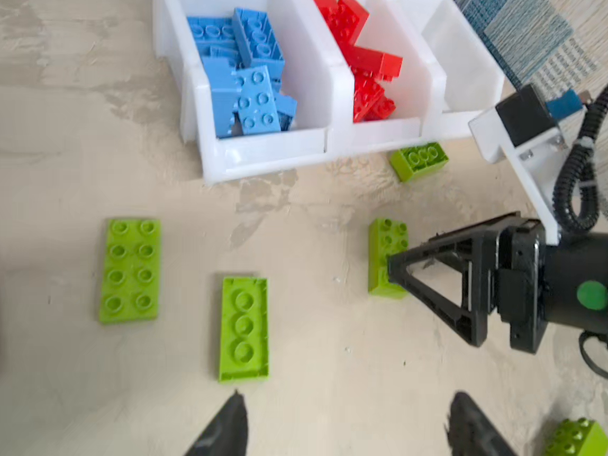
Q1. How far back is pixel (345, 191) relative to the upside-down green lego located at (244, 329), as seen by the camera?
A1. 8.9 cm

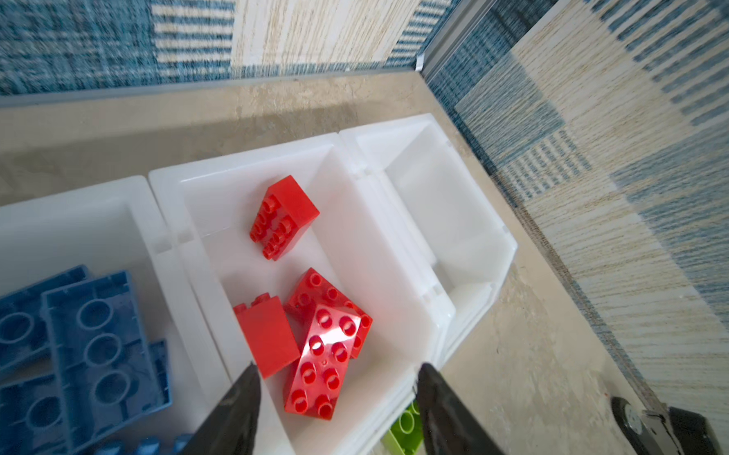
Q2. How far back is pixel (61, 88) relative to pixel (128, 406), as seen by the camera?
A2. 8.3 cm

